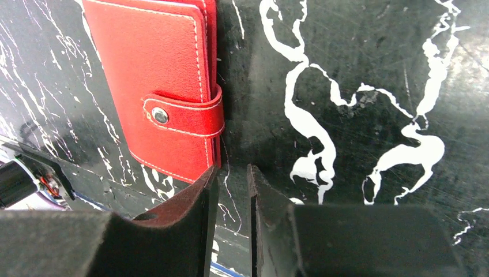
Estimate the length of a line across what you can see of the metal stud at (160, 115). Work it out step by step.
Physical size ≈ 1.0 cm
Opposite edges: (153, 108), (167, 122)
Apparent size = √((167 − 153)² + (122 − 108)²) = 20 px
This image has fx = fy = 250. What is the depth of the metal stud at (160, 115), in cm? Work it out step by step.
Depth = focal length × physical size ÷ apparent size = 250 × 1.0 ÷ 20 = 12.5 cm
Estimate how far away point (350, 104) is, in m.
0.103
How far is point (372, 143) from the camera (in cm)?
10.7
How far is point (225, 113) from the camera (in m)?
0.141
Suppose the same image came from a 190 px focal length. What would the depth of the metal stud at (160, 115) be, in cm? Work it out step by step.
Depth = focal length × physical size ÷ apparent size = 190 × 1.0 ÷ 20 = 9.5 cm
